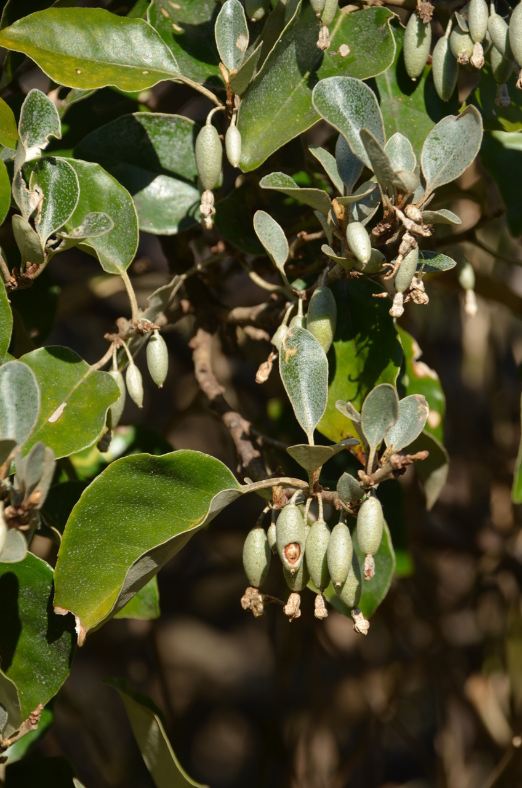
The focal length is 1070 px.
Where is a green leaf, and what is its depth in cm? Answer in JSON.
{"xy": [120, 532], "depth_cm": 24.7}
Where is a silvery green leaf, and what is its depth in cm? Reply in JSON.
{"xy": [305, 377], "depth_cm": 24.8}
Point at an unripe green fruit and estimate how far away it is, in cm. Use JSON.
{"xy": [317, 554], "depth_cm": 22.9}
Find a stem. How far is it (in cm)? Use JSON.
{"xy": [131, 296], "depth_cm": 26.1}
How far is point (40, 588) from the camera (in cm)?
25.6
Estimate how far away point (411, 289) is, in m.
0.24
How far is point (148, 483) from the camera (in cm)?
24.9
